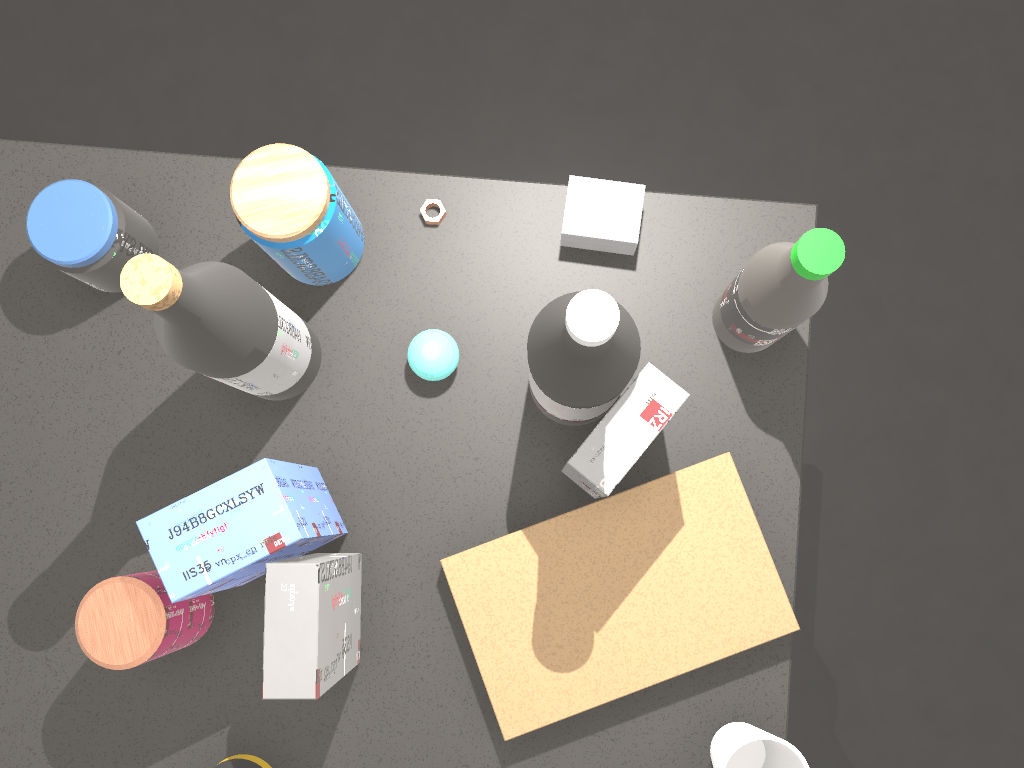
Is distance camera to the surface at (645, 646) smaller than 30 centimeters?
No.
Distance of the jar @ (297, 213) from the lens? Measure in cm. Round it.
75 centimeters.
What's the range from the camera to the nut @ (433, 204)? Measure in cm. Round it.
90 centimeters.
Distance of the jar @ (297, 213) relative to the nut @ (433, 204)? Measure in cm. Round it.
17 centimeters.
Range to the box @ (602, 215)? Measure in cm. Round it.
86 centimeters.
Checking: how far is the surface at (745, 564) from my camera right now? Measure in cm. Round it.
83 centimeters.
